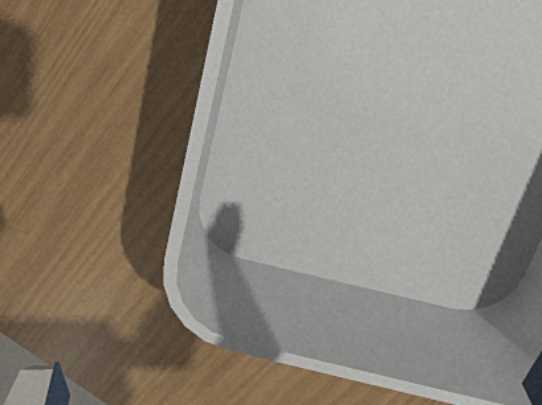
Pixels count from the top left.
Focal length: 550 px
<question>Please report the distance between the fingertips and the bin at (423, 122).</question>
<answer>20.0 cm</answer>
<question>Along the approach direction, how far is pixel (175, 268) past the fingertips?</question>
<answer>9.3 cm</answer>
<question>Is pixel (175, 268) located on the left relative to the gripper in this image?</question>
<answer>yes</answer>
